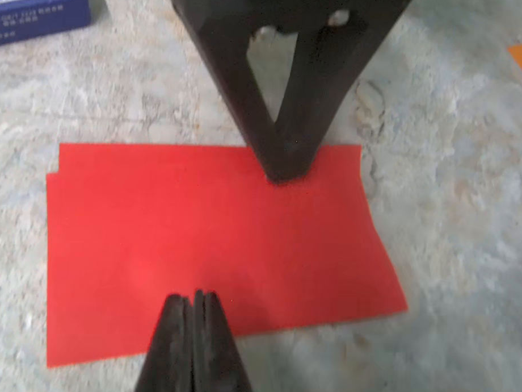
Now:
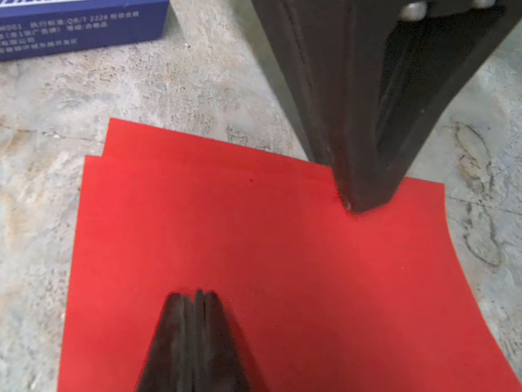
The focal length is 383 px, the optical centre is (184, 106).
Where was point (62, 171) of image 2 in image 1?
[2, 137]
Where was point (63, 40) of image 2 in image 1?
[3, 33]
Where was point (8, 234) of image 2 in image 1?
out of view
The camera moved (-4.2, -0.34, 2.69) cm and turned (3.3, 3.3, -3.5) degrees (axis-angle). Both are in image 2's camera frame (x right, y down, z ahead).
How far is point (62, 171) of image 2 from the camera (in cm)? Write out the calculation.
In image 1: (2, 137)
Lens distortion: small
With the camera's turn undone = (2, 137) rotated by (-3.3, -3.3, 3.5) degrees = (-29, 148)
Disparity in x = -29 - 62 = -91 px
Pixels from centre = -29 - 184 = -213 px
Depth = (focal length * move right - pixels from centre * move ahead) / disparity = (383 * (-4.2) - (-213) * 2.69) / (-91) = (-1608.6 - (-572.97)) / (-91) = -1035.63 / (-91) = 11.4 cm
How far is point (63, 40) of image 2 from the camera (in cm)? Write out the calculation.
In image 1: (3, 33)
Lens distortion: small
With the camera's turn undone = (3, 33) rotated by (-3.3, -3.3, 3.5) degrees = (-18, 42)
Disparity in x = -18 - 63 = -81 px
Pixels from centre = -18 - 184 = -202 px
Depth = (focal length * move right - pixels from centre * move ahead) / disparity = (383 * (-4.2) - (-202) * 2.69) / (-81) = (-1608.6 - (-543.38)) / (-81) = -1065.22 / (-81) = 13.2 cm
